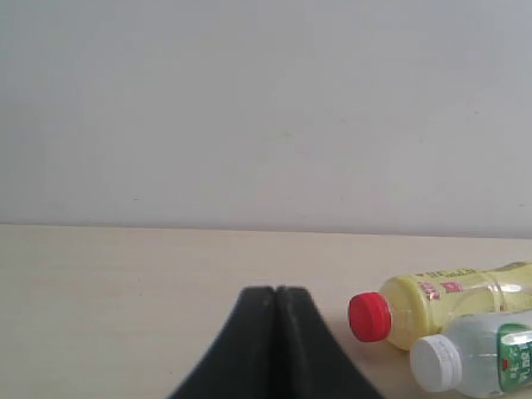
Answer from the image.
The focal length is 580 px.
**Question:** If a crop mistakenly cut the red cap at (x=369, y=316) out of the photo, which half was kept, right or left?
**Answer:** Left

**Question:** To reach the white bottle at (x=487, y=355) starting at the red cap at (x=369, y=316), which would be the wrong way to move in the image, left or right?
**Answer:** Left

